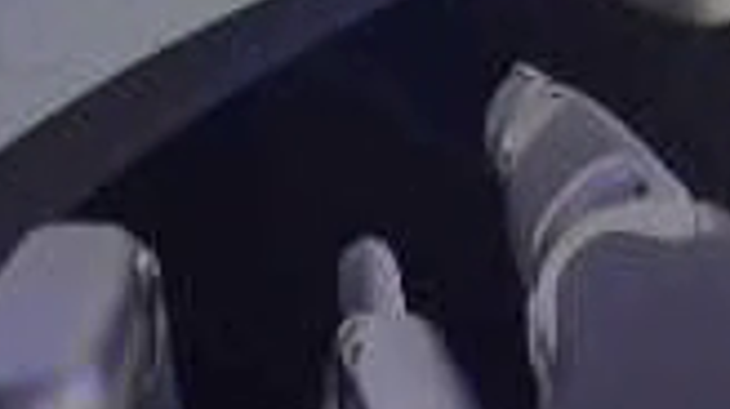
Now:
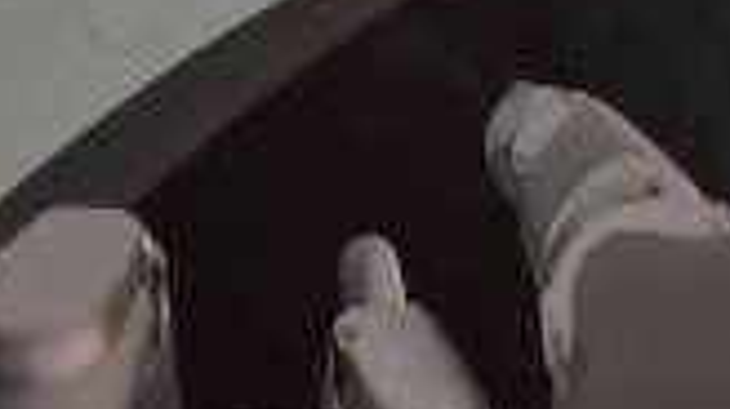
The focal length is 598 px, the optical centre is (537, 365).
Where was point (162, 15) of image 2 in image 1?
[72, 44]
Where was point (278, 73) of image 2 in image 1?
[199, 104]
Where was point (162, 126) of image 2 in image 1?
[77, 153]
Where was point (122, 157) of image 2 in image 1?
[36, 183]
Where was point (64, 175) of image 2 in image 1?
out of view
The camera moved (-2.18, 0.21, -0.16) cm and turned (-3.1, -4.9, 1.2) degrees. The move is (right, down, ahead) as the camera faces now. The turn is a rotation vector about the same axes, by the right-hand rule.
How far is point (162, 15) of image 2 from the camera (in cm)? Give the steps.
In image 1: (72, 44)
Lens distortion: too large to triangulate
Depth by eye ~ 18.5 cm
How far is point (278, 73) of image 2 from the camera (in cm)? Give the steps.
In image 1: (199, 104)
Lens distortion: too large to triangulate
Depth by eye ~ 31.7 cm
